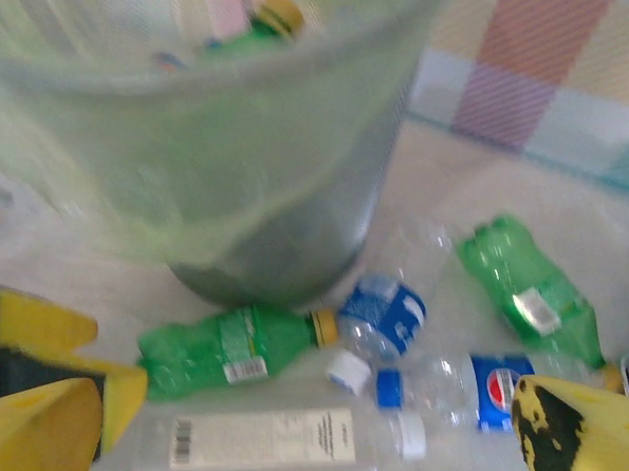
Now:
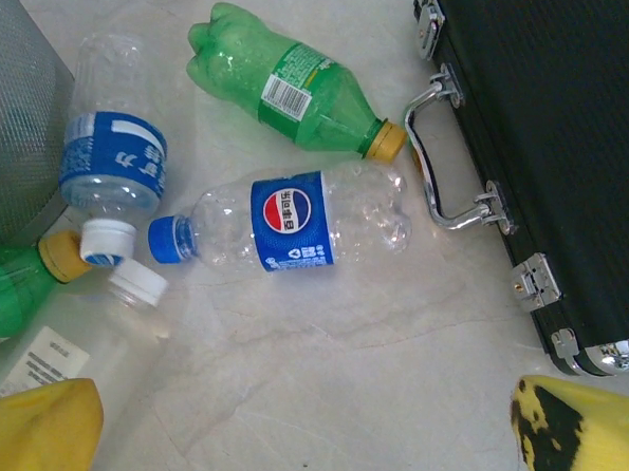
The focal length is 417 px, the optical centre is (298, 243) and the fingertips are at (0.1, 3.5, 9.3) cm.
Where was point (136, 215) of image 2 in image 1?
[377, 362]
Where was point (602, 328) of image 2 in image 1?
out of view
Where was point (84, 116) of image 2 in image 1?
[388, 280]
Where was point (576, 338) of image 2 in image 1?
out of view
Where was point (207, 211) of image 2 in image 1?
[432, 374]
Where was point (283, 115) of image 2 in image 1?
[527, 320]
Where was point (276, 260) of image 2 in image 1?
[489, 425]
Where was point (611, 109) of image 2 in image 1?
out of view
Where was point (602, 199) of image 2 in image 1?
out of view
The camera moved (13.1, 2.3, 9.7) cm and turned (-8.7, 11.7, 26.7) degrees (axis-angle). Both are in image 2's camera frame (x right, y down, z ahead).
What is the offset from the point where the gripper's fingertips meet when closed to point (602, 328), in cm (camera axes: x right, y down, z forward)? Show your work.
Same point in image 1: out of view, so can't triangulate
Depth ≈ 19.2 cm
Right of the camera ≈ 14.2 cm
Down from the camera ≈ 4.0 cm
Offset = (right, down, depth) − fingertips = (14.2, 4.0, 19.2) − (0.1, 3.5, 9.3) = (14.1, 0.5, 9.9) cm
Would the fingertips close on that exact spot? no
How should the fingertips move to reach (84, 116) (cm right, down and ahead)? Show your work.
Same point in image 1: (388, 280)
Lens distortion: small
With the camera's turn undone = (388, 280) rotated by (8.7, -11.7, -26.7) degrees = (297, 194)
Parallax in x = 297 − 84 = 213 px
Pixels from centre = 297 − 298 = -1 px
Depth = (focal length × move right − pixels from centre × move ahead) / parallax = (417 × 13.1 − (-1) × 9.7) / 213 = (5462.7 − (-9.7)) / 213 = 5472.4 / 213 = 25.7 cm
Right of the camera ≈ -13.4 cm
Down from the camera ≈ -7.9 cm
Offset = (right, down, depth) − fingertips = (-13.4, -7.9, 25.7) − (0.1, 3.5, 9.3) = (-13.5, -11.4, 16.4) cm
Would the fingertips close on that exact spot? no
